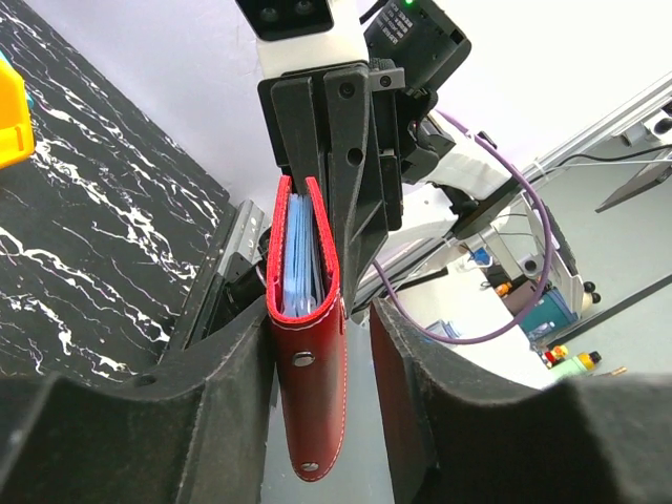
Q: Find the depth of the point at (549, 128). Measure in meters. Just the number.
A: 0.714
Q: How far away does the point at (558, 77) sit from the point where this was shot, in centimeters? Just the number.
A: 67.3
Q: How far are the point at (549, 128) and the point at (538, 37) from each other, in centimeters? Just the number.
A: 15.3
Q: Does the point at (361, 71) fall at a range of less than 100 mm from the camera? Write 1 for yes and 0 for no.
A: 0
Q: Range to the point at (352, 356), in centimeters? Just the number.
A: 72.2
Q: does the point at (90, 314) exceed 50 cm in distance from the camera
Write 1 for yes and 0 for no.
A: 0
